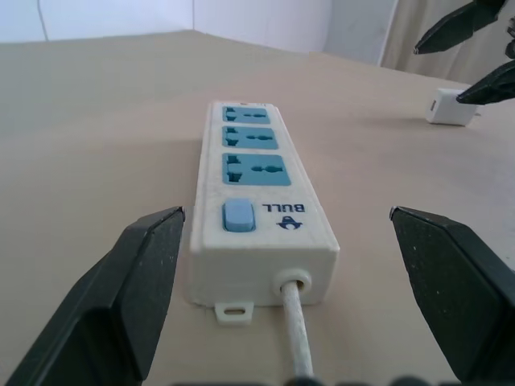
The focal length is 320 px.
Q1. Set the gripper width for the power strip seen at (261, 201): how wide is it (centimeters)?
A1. 5.8 cm

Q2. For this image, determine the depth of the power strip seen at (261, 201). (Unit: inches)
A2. 5.5 in

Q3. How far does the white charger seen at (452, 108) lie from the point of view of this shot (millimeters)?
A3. 352 mm

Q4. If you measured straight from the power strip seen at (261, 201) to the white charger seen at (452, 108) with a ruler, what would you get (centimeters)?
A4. 31.8 cm

